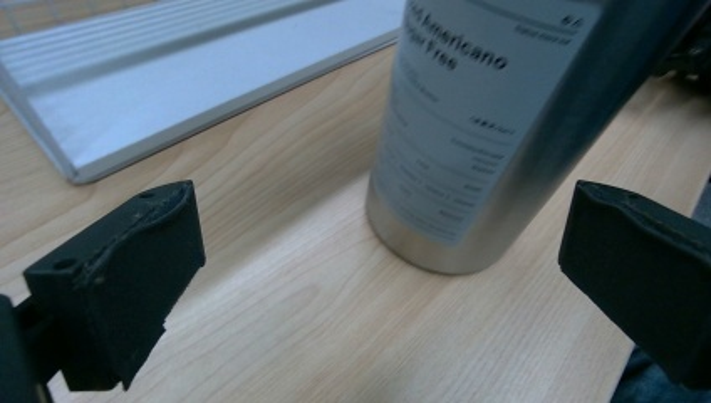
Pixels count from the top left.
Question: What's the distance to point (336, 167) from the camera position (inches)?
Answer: 9.0 in

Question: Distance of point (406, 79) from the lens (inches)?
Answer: 5.2 in

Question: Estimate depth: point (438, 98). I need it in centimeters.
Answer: 12.2 cm

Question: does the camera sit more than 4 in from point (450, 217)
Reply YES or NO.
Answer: YES

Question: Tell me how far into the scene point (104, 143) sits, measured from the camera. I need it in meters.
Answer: 0.208 m

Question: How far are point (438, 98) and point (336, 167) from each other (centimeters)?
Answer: 11.5 cm

